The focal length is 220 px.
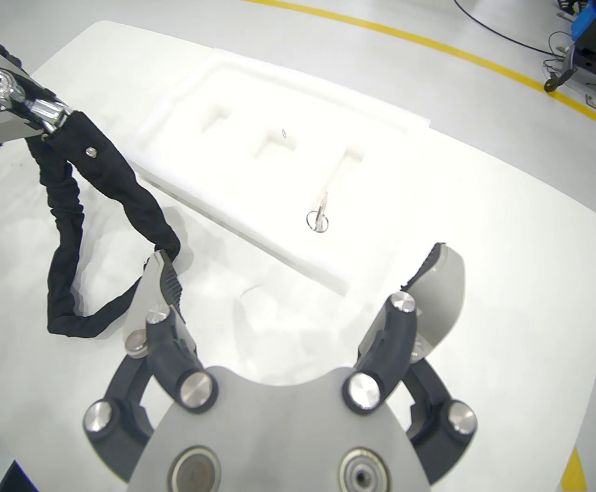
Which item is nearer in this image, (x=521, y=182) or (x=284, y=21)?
(x=521, y=182)

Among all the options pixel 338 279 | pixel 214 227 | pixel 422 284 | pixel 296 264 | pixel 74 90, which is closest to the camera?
pixel 422 284

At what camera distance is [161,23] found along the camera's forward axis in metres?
1.600

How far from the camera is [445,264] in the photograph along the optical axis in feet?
0.261

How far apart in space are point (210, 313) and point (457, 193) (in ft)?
0.998

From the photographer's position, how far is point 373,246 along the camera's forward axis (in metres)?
0.203

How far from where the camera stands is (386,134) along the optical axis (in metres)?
0.237

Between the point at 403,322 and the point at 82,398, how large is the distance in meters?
0.313

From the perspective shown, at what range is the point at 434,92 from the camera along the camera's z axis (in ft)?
3.707

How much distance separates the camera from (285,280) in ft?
0.764

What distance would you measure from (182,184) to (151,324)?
0.194m

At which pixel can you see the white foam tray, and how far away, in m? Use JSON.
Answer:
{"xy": [373, 116], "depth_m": 0.243}

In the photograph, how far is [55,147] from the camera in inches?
6.04

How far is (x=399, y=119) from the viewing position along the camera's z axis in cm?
23.5

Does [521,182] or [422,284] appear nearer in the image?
[422,284]

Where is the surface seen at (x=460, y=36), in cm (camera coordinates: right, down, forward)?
(115.4, -134.1, 130.0)

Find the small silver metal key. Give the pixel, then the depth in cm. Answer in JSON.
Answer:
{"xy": [321, 215], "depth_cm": 17.1}

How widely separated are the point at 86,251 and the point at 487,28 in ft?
8.110

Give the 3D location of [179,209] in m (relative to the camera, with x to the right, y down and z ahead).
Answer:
(-0.130, -0.036, 0.269)
